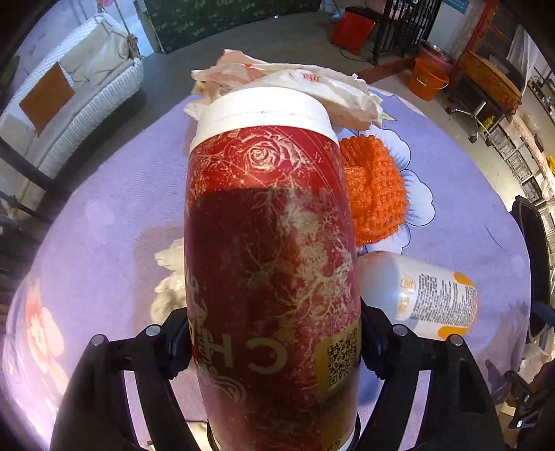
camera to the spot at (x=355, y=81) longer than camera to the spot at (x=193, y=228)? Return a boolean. true
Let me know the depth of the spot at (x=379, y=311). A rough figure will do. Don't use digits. eight centimetres
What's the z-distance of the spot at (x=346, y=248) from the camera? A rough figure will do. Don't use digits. seven centimetres
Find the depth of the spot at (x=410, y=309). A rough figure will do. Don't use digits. ten centimetres
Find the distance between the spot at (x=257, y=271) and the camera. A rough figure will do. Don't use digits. six centimetres
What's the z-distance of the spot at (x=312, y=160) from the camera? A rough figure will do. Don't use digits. seven centimetres
